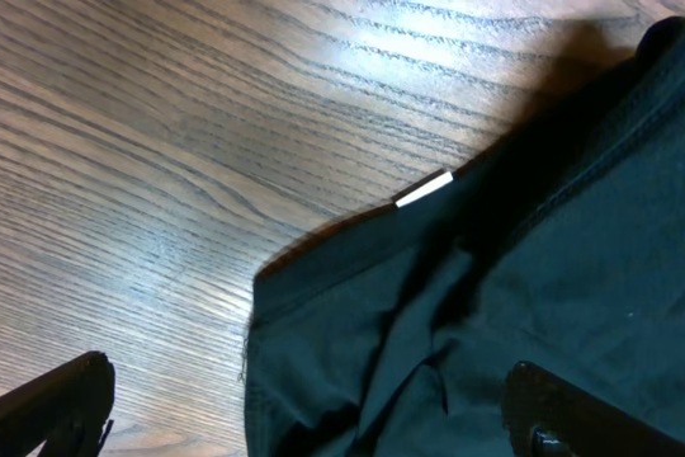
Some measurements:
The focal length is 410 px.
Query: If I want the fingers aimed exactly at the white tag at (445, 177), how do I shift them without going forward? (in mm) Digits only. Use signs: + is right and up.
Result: (+58, +15)
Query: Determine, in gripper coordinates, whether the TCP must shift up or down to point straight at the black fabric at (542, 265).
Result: down
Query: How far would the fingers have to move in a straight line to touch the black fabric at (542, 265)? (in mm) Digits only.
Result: 139
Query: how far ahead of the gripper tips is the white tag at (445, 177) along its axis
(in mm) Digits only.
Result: 97
